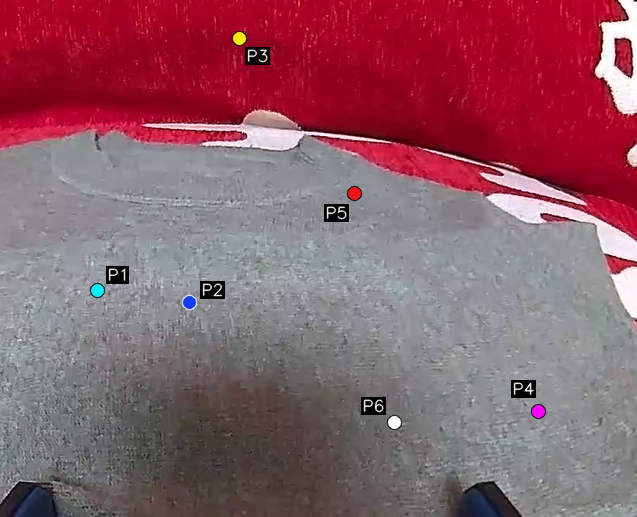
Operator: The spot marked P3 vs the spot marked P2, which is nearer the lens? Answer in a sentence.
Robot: It looks like the spot marked P2 is nearer.
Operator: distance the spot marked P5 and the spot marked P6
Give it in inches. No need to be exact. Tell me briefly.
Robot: Straight line: 5 inches.
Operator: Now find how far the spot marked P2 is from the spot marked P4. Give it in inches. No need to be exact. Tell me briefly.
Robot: Best guess: 5 inches.
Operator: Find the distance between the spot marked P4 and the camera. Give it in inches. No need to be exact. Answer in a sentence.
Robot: It's roughly 6 inches from the lens.
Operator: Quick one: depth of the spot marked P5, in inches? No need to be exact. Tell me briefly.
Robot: Approximately 10 inches.
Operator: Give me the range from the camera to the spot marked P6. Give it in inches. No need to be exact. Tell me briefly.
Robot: Depth: 5 inches.
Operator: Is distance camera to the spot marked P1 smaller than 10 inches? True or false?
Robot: True
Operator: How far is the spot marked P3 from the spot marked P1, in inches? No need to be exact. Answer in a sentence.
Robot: It comes to 8 inches.
